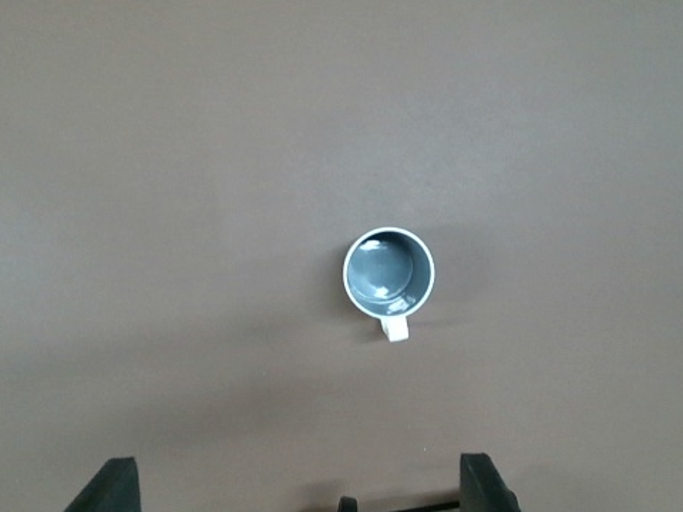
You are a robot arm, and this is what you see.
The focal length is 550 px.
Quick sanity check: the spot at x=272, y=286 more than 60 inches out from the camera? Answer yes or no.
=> no
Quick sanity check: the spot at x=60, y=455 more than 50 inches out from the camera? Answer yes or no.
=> no
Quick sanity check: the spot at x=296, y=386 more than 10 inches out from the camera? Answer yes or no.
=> yes
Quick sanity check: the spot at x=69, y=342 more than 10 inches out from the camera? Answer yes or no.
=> yes
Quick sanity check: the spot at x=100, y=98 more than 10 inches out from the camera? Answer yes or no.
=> yes
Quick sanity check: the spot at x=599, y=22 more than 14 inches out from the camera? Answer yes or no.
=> yes
